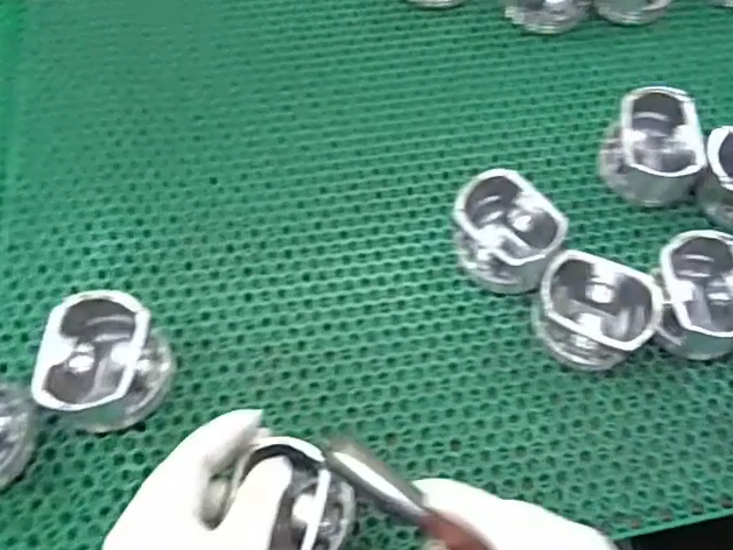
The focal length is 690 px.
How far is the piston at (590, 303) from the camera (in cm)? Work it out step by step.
Edge pixels: (531, 311), (662, 311)
True size ~ 8.9 cm
Size in pixels = 662 - 531 = 131 px
Depth = focal length * true size / size in pixels = 690 * 8.9 / 131 = 46.9 cm
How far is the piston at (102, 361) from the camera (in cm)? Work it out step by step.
Edge pixels: (33, 366), (175, 367)
True size ~ 9.0 cm
Size in pixels = sqrt((175 - 33)**2 + (367 - 366)**2) = 142 px
Depth = focal length * true size / size in pixels = 690 * 9.0 / 142 = 43.7 cm
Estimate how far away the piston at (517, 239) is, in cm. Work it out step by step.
Edge pixels: (509, 169), (509, 295)
True size ~ 8.9 cm
Size in pixels = 295 - 169 = 126 px
Depth = focal length * true size / size in pixels = 690 * 8.9 / 126 = 48.7 cm
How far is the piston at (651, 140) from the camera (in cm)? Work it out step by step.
Edge pixels: (651, 86), (651, 208)
True size ~ 9.3 cm
Size in pixels = 208 - 86 = 122 px
Depth = focal length * true size / size in pixels = 690 * 9.3 / 122 = 52.6 cm
